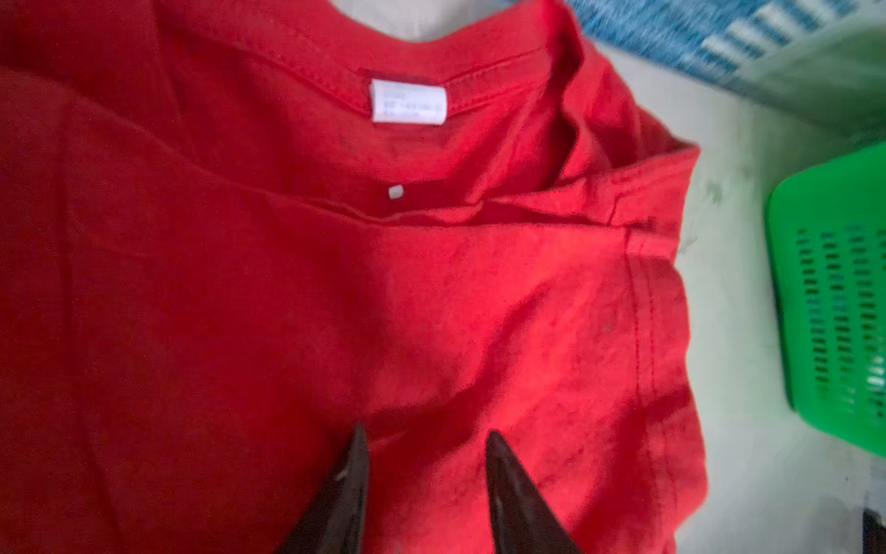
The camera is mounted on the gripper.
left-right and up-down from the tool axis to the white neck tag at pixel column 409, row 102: 1 centimeter to the left, then 9 centimeters up
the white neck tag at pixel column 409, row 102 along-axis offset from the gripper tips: 6 centimeters
